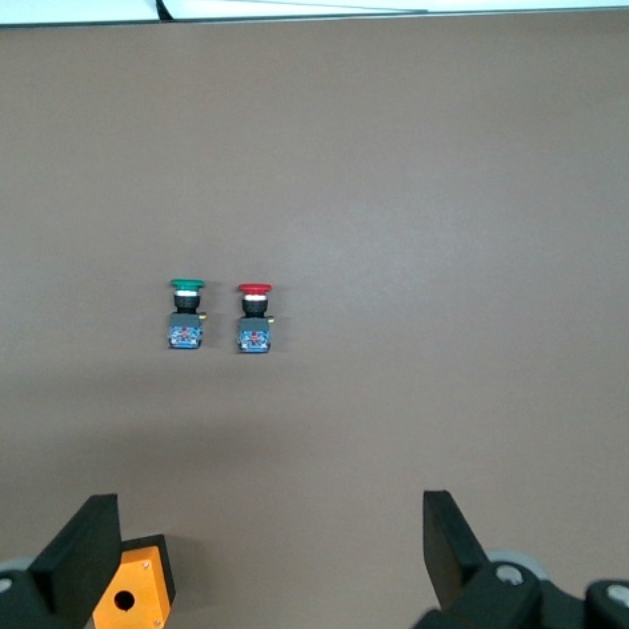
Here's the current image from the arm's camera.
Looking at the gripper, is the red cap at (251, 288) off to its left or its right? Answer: Left
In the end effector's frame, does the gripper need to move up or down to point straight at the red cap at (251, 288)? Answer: Up
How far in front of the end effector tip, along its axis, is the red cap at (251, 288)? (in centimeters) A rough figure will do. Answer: Approximately 43cm
